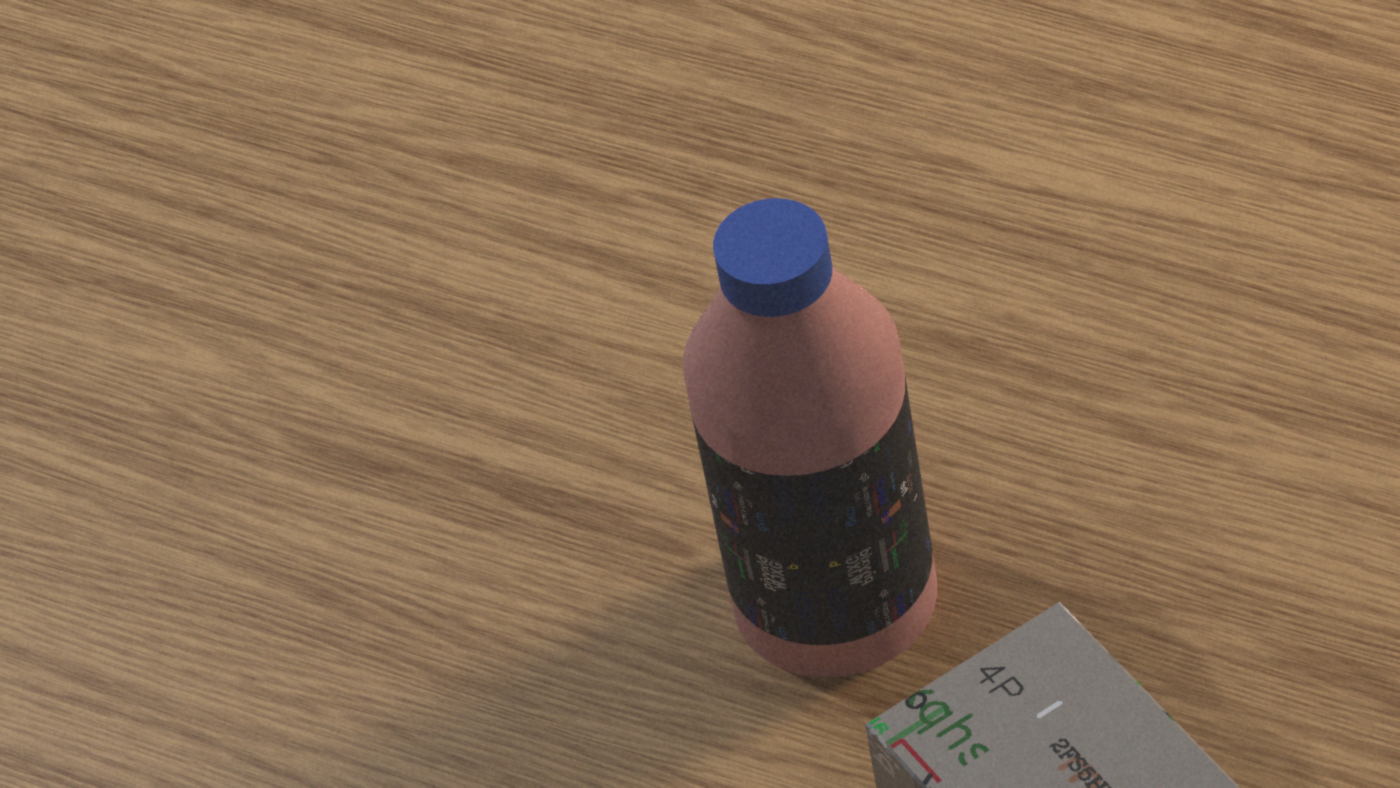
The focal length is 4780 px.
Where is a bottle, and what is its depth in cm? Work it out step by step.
Pixel: (808, 450)
Edges: (701, 458), (911, 416)
Size in pixels = √((911 - 701)² + (458 - 416)²) = 214 px
True size ≈ 5.8 cm
Depth = focal length · true size / size in pixels = 4780 · 5.8 / 214 = 129.6 cm
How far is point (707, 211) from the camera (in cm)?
146.2
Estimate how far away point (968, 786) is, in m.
1.212
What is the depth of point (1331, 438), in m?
1.373
